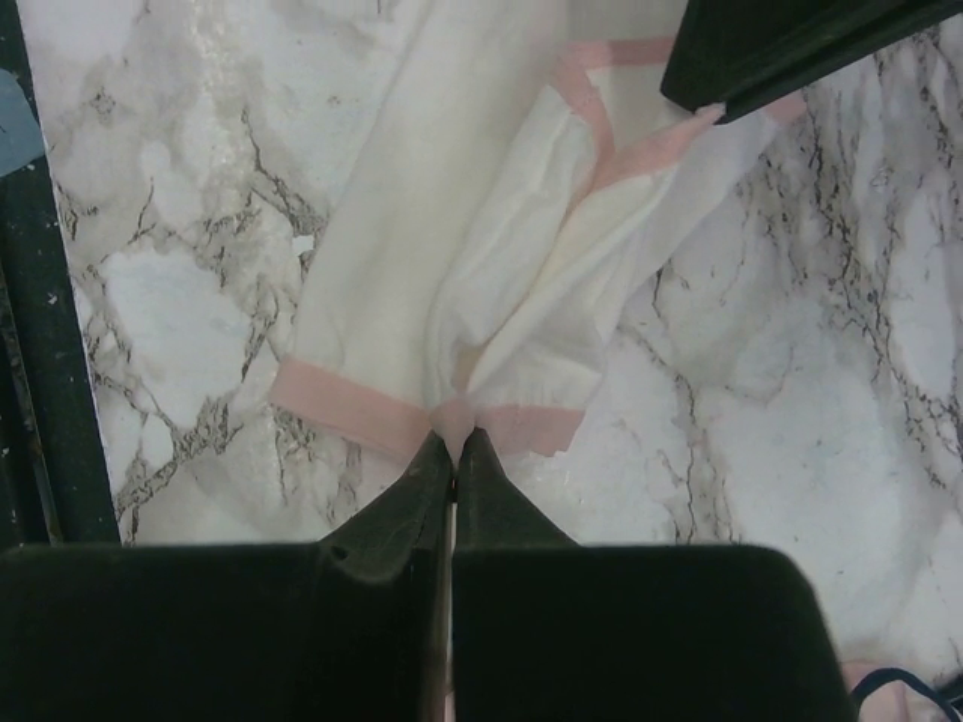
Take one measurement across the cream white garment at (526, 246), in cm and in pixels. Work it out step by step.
Real size ≈ 10.6 cm
Edges: (441, 432), (623, 39)
Size in pixels = sqrt((623 - 441)^2 + (432 - 39)^2) = 433 px
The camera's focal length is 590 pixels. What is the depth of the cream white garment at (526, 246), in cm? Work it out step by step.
Depth = focal length * real size / size in pixels = 590 * 10.6 / 433 = 14.4 cm
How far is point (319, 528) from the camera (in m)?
0.200
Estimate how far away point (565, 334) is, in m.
0.146
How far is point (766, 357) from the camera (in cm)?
21.1
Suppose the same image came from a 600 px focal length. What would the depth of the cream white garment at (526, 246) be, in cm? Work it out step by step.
Depth = focal length * real size / size in pixels = 600 * 10.6 / 433 = 14.7 cm
